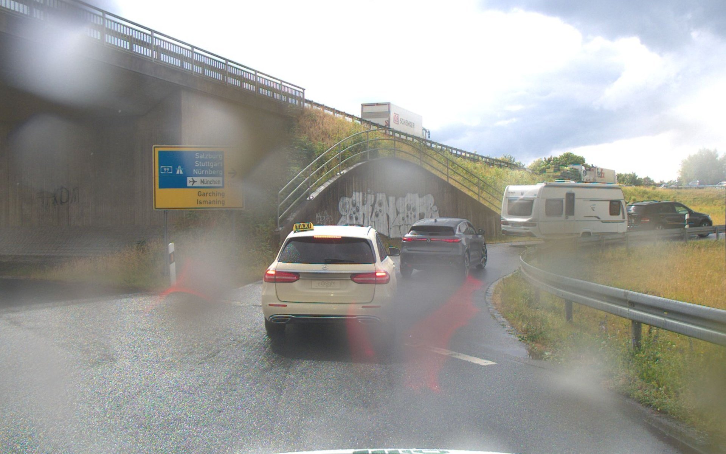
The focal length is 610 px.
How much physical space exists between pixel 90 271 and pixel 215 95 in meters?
8.78

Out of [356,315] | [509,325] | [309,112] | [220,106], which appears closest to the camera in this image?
[356,315]

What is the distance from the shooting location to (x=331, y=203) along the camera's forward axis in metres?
23.7

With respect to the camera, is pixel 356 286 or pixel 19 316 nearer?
pixel 356 286

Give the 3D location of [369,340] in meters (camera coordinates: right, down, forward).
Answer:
(0.01, 1.38, 7.54)

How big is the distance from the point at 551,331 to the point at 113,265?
45.5 ft

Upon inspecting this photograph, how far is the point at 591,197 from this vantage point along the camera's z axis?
26538mm

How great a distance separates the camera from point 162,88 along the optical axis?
22259 mm

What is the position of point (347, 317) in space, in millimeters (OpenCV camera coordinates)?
(-266, 1099, 7474)

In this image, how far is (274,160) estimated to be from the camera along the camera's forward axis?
26809 mm

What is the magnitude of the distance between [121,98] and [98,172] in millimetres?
4124

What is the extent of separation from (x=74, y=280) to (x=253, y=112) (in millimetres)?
12570

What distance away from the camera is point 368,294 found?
7.64m

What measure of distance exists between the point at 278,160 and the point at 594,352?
67.7 feet

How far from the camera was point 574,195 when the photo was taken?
25985 mm

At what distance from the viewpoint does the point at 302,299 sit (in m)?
7.62

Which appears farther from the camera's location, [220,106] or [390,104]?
[390,104]

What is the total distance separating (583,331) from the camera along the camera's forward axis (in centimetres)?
803

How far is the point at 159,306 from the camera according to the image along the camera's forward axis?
11.1m

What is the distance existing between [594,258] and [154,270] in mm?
14008

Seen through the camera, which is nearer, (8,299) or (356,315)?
(356,315)

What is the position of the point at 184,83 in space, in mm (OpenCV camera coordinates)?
(-6800, -4901, 22472)

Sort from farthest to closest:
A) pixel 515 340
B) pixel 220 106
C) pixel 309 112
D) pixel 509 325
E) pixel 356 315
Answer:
pixel 309 112 > pixel 220 106 > pixel 509 325 > pixel 515 340 > pixel 356 315
